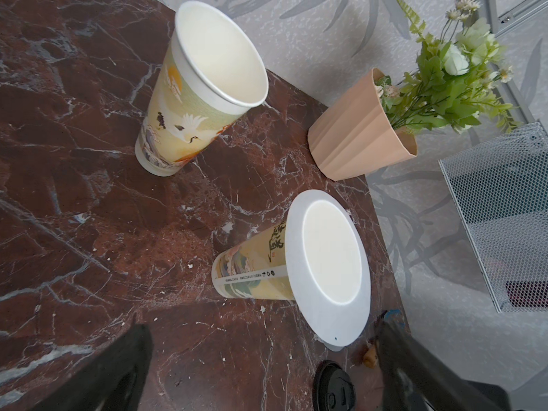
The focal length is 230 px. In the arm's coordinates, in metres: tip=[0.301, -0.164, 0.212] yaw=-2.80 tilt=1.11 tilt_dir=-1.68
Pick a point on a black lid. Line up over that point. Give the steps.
Black lid: at (334, 394)
Where the gripper would land: (131, 332)
Error right in the picture ≈ 0.304 m
Error up in the picture ≈ -0.083 m
Picture right, in the arm's axes = (cos(yaw), sin(yaw)) = (cos(-2.80), sin(-2.80)) = (-0.942, -0.335)
Picture up, in the arm's axes = (-sin(yaw), cos(yaw)) = (0.335, -0.942)
Move = error right × picture right + error up × picture up = 0.304 × (-0.942, -0.335) + (-0.083) × (0.335, -0.942) = (-0.314, -0.024) m
Target = tip + move = (0.301, -0.164) + (-0.314, -0.024) = (-0.013, -0.188) m
Distance to move = √((-0.314)² + (-0.024)²) = 0.315 m
Lined up before moving (within 0.02 m)? 0.315 ≥ 0.02, so no
